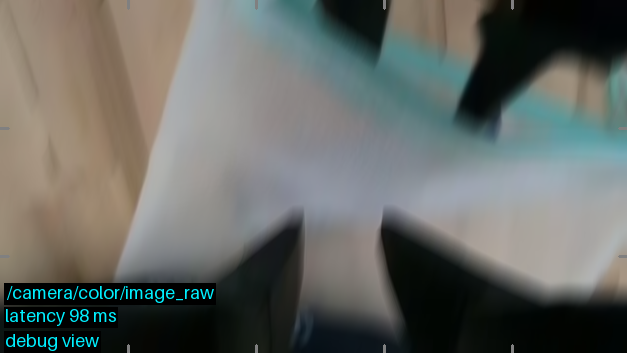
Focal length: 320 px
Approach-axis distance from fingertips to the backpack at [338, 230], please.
4.1 inches
